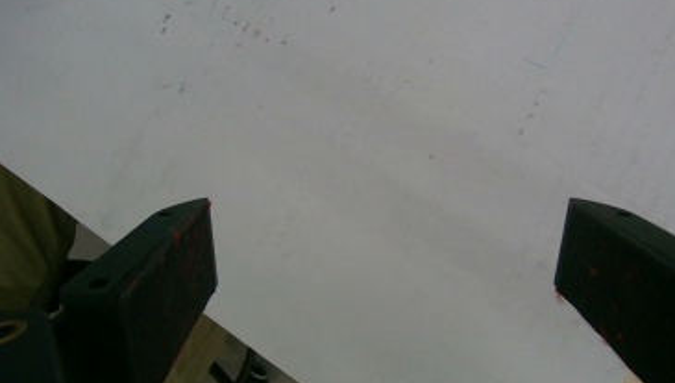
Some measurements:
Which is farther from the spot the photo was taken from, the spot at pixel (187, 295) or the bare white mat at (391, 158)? The bare white mat at (391, 158).
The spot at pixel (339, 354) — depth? About 261 mm.
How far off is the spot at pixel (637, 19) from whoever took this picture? About 261 mm.
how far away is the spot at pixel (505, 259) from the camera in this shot About 251 mm.
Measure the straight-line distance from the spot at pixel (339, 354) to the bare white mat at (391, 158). About 135 mm.
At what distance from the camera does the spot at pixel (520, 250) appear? About 251 mm.
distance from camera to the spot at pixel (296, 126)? About 294 mm.
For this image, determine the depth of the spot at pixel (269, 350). About 270 mm.
